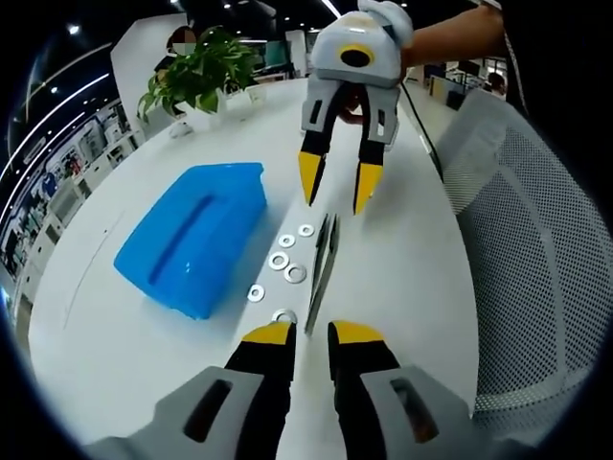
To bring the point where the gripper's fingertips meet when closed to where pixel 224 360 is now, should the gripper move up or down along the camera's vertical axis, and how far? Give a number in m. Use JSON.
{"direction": "down", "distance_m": 0.043}

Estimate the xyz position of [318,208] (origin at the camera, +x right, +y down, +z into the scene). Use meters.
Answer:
(0.008, -0.025, 0.228)

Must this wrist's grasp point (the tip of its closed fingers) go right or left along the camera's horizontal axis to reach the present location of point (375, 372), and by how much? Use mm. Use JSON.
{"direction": "right", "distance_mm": 21}

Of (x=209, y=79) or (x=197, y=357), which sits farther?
(x=209, y=79)

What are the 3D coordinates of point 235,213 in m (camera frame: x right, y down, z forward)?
(-0.068, -0.016, 0.173)

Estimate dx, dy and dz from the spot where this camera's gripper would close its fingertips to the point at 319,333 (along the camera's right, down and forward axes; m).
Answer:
(0.002, 0.018, 0.022)

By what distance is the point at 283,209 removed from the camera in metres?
0.233

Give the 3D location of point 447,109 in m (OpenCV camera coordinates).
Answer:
(2.987, -2.656, 3.097)

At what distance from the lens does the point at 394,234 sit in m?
0.192

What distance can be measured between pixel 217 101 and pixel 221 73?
0.099 metres

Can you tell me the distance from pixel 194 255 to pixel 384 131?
185 mm

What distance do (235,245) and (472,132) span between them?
0.371 meters

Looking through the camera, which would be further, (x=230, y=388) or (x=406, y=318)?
(x=406, y=318)

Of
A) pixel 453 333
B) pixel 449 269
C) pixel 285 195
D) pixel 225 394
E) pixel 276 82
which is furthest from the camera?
pixel 276 82

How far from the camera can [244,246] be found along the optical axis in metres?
0.199

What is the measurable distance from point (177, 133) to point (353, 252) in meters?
0.752

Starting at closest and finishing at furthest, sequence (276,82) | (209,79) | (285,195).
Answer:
(285,195), (209,79), (276,82)

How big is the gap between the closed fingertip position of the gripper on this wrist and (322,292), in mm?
46

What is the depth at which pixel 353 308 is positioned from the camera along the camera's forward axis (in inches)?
5.84

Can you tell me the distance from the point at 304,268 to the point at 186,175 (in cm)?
19.4

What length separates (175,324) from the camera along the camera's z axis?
14.4 cm

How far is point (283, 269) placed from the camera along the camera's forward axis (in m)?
0.178

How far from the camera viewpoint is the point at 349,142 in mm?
341

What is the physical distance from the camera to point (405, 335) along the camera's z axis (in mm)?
127

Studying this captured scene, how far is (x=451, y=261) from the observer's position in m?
0.163

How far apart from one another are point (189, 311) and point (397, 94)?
257mm

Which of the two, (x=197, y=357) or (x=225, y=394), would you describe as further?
(x=197, y=357)
